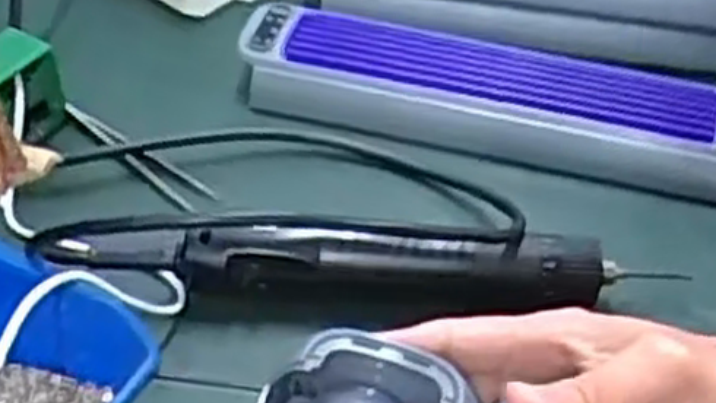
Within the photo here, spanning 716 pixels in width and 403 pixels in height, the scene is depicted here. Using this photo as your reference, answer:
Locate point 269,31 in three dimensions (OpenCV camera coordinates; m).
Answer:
(-0.051, -0.099, 0.651)

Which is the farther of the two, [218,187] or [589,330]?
[218,187]

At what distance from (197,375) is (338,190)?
136 mm

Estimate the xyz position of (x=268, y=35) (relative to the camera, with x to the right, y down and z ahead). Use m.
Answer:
(-0.051, -0.096, 0.648)

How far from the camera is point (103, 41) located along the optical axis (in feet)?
2.315

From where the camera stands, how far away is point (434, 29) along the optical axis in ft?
2.172

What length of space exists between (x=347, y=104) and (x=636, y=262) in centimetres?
19.4

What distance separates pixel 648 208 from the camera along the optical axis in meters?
0.586

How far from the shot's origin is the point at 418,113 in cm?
62.2

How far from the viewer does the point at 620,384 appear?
377 millimetres

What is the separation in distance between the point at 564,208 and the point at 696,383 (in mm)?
219

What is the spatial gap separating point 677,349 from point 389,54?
1.020 feet

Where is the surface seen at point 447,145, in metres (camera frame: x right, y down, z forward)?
(0.051, -0.031, 0.613)

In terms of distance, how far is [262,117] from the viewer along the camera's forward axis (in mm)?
631

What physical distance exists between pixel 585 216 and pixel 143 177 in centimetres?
23.8

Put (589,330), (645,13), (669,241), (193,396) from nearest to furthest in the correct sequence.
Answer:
(589,330) < (193,396) < (669,241) < (645,13)

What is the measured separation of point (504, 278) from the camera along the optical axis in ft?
1.716

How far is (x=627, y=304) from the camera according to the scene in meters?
0.535

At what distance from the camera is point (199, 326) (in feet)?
1.740

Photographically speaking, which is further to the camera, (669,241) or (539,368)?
(669,241)

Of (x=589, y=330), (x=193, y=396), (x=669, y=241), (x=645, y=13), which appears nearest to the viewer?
(x=589, y=330)

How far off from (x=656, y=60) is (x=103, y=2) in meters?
0.354

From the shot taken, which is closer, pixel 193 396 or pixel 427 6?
pixel 193 396
